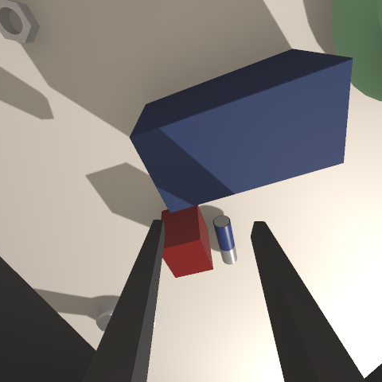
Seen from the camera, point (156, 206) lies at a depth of 228 mm.
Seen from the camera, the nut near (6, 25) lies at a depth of 133 mm.
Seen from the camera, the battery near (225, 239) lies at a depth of 234 mm.
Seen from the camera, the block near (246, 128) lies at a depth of 114 mm.
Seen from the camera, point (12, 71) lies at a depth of 152 mm.
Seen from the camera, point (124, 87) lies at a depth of 161 mm.
